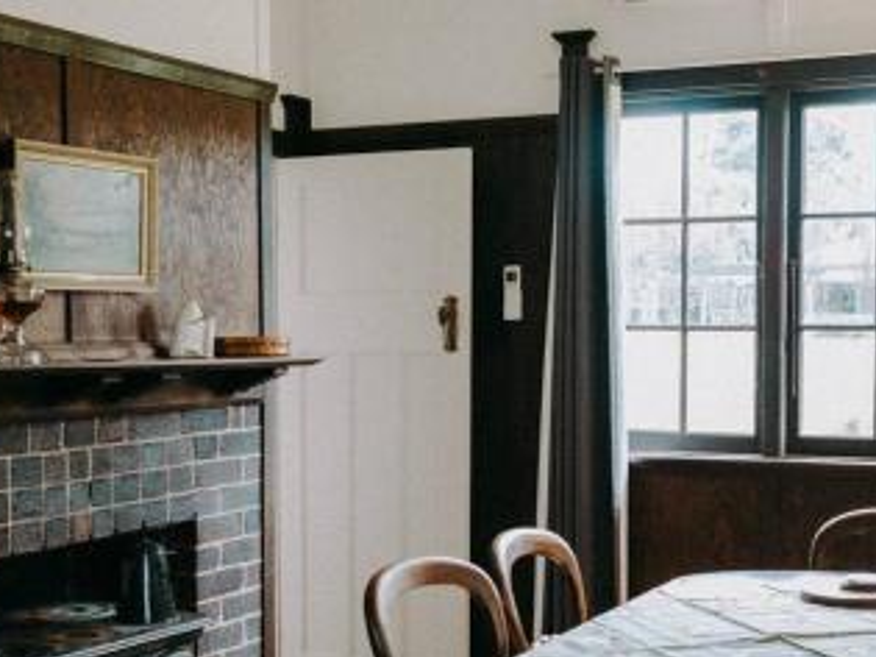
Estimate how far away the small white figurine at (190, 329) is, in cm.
394.5
